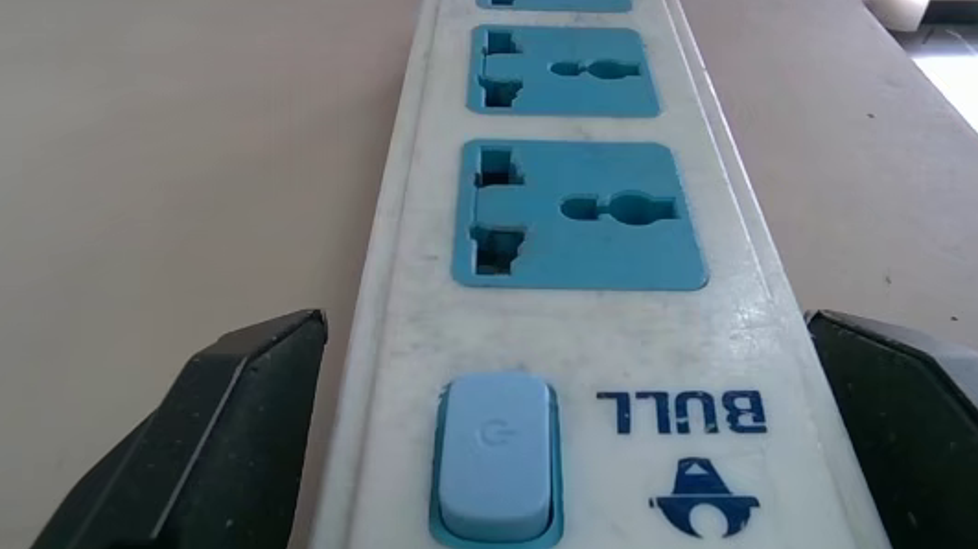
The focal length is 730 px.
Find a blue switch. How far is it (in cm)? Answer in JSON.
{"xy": [498, 455], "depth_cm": 7.1}
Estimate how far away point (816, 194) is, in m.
0.16
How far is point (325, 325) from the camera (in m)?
0.11
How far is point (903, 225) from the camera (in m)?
0.15
